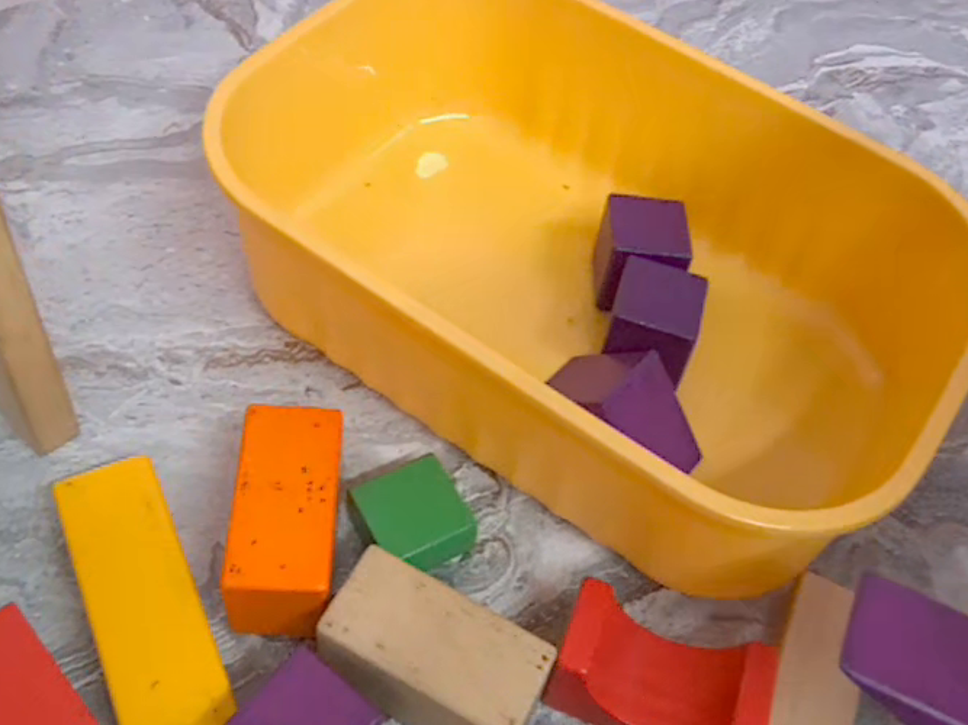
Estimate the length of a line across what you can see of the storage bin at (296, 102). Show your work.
Actual size ≈ 24.4 cm
Edge pixels: (283, 33), (928, 469)
Size in the image = √((928 − 283)² + (469 − 33)²) = 779 px
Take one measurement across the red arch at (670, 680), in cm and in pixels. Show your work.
Actual size ≈ 5.9 cm
Edge pixels: (563, 641), (771, 718)
Size in the image = √((771 − 563)² + (718 − 641)²) = 222 px
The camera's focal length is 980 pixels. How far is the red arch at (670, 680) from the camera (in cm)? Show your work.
Depth = focal length × actual size / size in the image = 980 × 5.9 / 222 = 26.0 cm
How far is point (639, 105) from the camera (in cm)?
37.5
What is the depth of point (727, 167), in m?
0.37
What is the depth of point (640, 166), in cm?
38.9
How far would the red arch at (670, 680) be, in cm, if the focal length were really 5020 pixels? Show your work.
Depth = focal length × actual size / size in the image = 5020 × 5.9 / 222 = 133.4 cm
